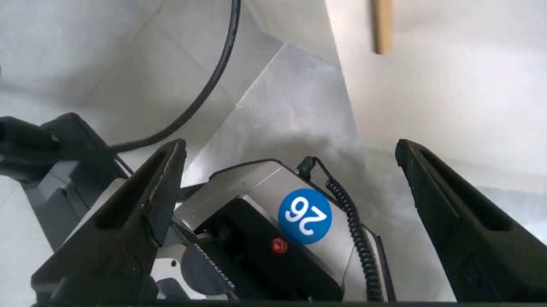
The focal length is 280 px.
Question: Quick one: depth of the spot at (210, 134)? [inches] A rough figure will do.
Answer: 37 inches

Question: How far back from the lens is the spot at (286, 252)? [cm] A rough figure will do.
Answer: 55 centimetres

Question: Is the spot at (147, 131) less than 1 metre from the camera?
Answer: yes

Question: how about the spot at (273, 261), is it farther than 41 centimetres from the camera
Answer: yes

